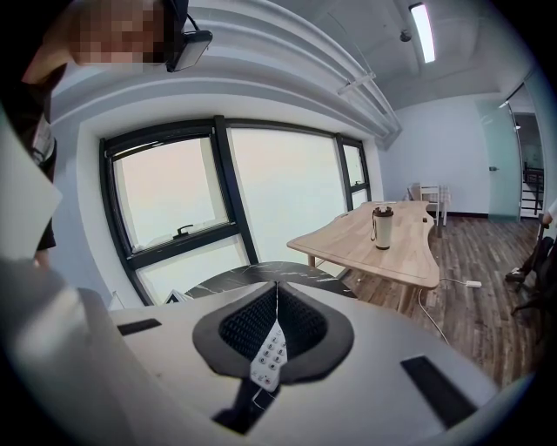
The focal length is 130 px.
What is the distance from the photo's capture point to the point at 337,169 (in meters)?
1.779

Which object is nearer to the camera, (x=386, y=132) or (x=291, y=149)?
(x=291, y=149)

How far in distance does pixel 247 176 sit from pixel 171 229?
2.374 feet

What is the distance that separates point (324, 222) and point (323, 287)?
1287 millimetres

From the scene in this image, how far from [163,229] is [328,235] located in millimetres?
1153

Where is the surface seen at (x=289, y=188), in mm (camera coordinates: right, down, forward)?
(107, -321, 1313)

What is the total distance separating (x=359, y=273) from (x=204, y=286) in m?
1.533

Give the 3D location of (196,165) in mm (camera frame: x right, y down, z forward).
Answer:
(-620, -408, 856)

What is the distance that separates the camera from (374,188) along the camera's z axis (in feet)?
7.227

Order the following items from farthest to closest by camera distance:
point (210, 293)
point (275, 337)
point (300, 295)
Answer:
point (210, 293) > point (275, 337) > point (300, 295)

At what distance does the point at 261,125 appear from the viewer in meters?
1.070

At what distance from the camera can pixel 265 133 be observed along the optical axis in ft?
3.754

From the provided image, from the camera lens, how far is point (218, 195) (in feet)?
3.166

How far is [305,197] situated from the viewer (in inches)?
56.76

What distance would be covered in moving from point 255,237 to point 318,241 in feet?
1.841

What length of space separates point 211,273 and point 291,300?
1.055 metres

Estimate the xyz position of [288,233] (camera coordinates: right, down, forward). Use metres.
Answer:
(0.098, 0.129, 1.320)

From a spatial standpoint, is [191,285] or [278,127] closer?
[191,285]

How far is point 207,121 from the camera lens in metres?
0.807

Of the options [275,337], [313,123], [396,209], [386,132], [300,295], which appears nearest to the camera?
[300,295]

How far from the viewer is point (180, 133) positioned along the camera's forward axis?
2.348 ft

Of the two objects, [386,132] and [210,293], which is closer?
[210,293]

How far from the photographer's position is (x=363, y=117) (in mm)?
1526
